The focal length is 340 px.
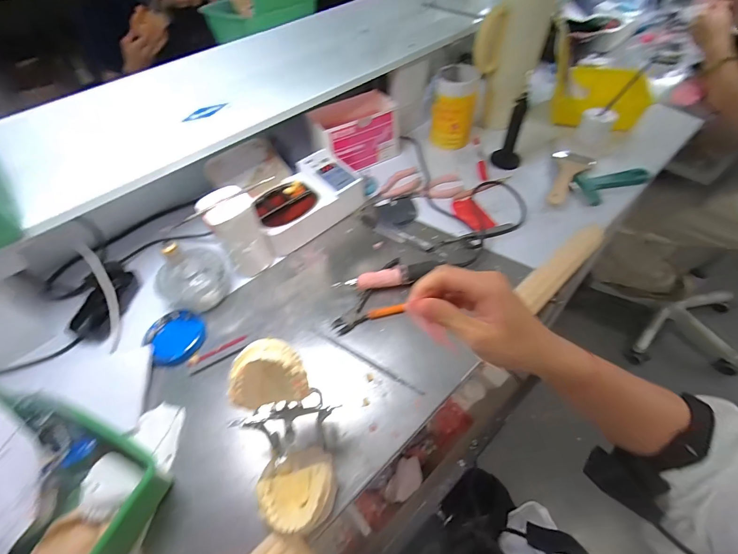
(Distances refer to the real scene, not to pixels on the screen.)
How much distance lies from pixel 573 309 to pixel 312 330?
4.235ft

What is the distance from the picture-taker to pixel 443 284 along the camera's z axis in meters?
0.283

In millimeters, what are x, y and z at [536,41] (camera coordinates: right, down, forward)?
(295, -416, 606)

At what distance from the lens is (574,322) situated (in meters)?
1.383

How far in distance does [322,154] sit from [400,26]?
0.342 meters

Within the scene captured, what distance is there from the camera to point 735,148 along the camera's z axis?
76.3 centimetres

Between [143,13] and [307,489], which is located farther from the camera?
[143,13]

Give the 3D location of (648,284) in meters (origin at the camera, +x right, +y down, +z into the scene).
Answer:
(0.930, 0.026, 1.141)

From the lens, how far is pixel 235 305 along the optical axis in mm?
511

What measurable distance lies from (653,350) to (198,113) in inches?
59.99

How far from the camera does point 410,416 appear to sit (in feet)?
1.294

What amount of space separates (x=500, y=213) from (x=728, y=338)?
1398 millimetres

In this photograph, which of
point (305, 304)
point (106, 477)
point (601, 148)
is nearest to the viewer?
point (106, 477)

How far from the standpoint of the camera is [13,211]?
37.4 cm

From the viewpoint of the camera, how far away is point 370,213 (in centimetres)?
59.6

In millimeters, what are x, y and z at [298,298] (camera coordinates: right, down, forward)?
(-104, 32, 511)

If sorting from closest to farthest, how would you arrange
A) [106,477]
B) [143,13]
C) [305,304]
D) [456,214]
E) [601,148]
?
[106,477] → [305,304] → [456,214] → [601,148] → [143,13]

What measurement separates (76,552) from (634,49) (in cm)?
139.9

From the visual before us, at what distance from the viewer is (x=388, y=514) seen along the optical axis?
1.510 feet

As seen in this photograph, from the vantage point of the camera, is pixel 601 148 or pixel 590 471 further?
pixel 601 148

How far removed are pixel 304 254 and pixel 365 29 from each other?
1.626ft

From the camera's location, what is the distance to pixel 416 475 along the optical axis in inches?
18.44

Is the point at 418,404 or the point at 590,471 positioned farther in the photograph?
the point at 418,404
